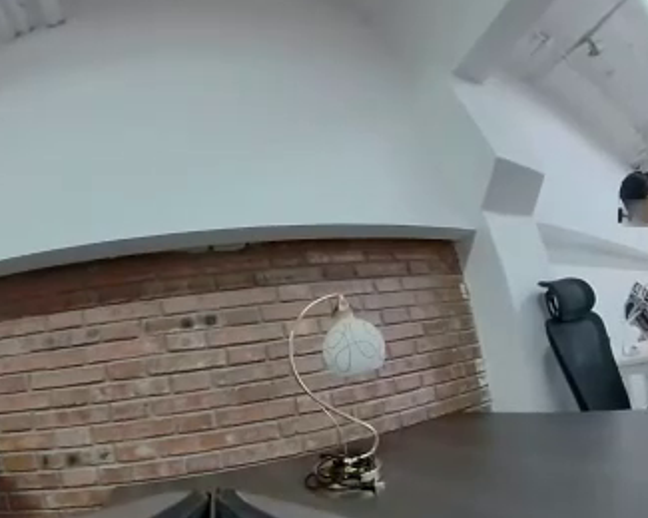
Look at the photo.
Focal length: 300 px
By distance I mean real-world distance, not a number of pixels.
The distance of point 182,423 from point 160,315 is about 332 millimeters.
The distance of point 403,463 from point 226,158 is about 1001 millimeters.
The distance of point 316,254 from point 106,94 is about 990 millimeters.
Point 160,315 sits 790 millimeters from the camera.
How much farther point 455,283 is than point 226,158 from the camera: 374 millimeters.
